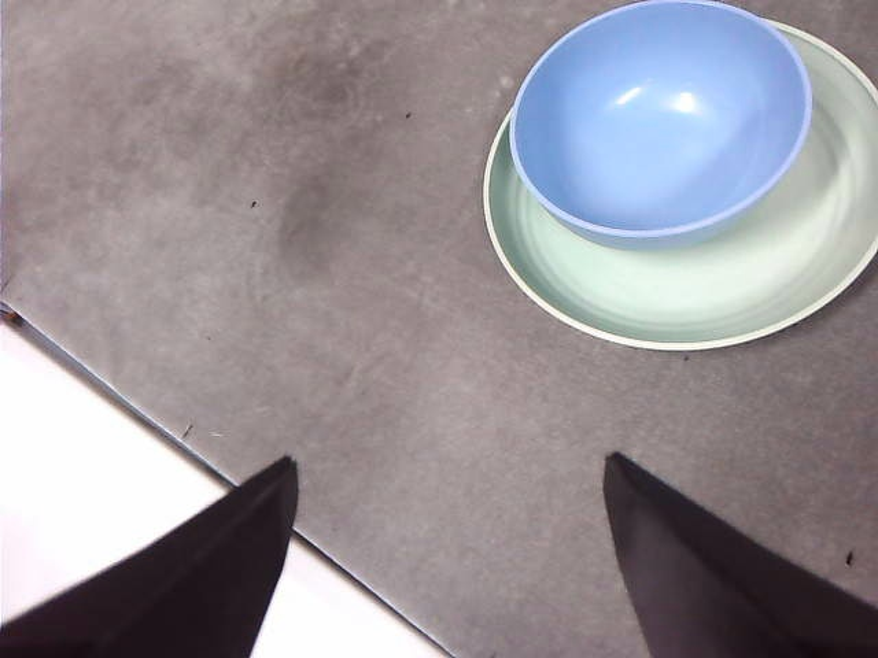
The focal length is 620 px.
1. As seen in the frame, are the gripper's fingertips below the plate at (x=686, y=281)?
Yes
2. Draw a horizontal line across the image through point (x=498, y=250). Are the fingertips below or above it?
Below
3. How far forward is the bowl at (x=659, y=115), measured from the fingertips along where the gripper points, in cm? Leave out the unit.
27
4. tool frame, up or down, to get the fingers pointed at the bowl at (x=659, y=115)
up
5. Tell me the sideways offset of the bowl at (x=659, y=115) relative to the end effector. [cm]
right by 12
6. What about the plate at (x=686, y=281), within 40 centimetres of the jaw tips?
Yes
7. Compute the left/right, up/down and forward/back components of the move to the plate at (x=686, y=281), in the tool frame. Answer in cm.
right by 12; down by 2; forward by 20
